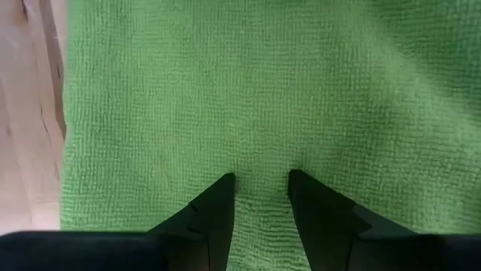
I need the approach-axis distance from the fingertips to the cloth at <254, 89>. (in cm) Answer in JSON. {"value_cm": 1.4}
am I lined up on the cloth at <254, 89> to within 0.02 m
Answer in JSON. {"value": false}
